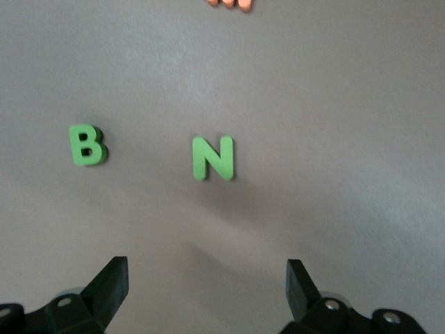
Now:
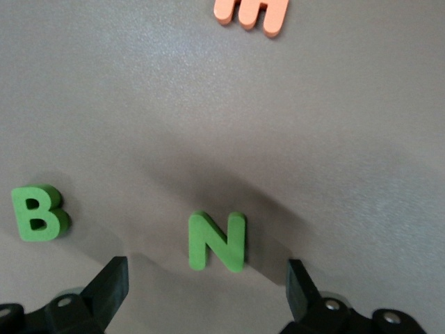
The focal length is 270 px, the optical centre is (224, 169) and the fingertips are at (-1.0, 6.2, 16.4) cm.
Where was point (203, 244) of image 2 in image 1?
[203, 159]
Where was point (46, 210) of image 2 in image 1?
[93, 140]
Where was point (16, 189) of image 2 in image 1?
[72, 126]
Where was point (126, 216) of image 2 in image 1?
[148, 143]
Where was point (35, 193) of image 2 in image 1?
[85, 128]
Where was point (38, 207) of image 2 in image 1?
[87, 139]
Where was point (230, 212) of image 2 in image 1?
[221, 135]
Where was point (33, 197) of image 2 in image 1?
[83, 131]
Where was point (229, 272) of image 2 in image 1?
[223, 180]
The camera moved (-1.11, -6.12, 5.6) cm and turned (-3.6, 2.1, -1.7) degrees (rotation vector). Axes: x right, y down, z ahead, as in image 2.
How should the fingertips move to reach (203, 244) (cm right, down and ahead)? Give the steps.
Match in image 1: (203, 159)
Lens distortion: small
With the camera's turn undone = (203, 159) rotated by (3.6, -2.1, 1.7) degrees = (193, 141)
Disparity in y = 141 − 244 = -103 px
Pixels from centre = 141 − 169 = -28 px
Depth = (focal length × move down − pixels from centre × move ahead) ÷ disparity = (270 × (-6.12) − (-28) × 5.6) ÷ (-103) = (-1652.4 − (-156.8)) ÷ (-103) = -1495.6 ÷ (-103) = 14.5 cm
Right of the camera = (x − centre x) × depth ÷ focal length = (203 − 224) × 14.5 ÷ 270 = -1.1 cm
Down from the camera = (y − centre y) × depth ÷ focal length = (244 − 169) × 14.5 ÷ 270 = 4.0 cm
Offset = (right, down, depth) − fingertips = (-1.1, 4.0, 14.5) − (-1.0, 6.2, 16.4) = (-0.1, -2.2, -1.9) cm
Between the fingers? no
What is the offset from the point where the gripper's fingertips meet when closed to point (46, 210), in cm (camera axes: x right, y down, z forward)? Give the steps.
Match in image 1: (93, 140)
Lens distortion: small
With the camera's turn undone = (93, 140) rotated by (3.6, -2.1, 1.7) degrees = (80, 118)
Disparity in y = 118 − 210 = -92 px
Pixels from centre = 118 − 169 = -51 px
Depth = (focal length × move down − pixels from centre × move ahead) ÷ disparity = (270 × (-6.12) − (-51) × 5.6) ÷ (-92) = (-1652.4 − (-285.6)) ÷ (-92) = -1366.8 ÷ (-92) = 14.9 cm
Right of the camera = (x − centre x) × depth ÷ focal length = (46 − 224) × 14.9 ÷ 270 = -9.8 cm
Down from the camera = (y − centre y) × depth ÷ focal length = (210 − 169) × 14.9 ÷ 270 = 2.3 cm
Offset = (right, down, depth) − fingertips = (-9.8, 2.3, 14.9) − (-1.0, 6.2, 16.4) = (-8.8, -3.9, -1.5) cm
Between the fingers? no
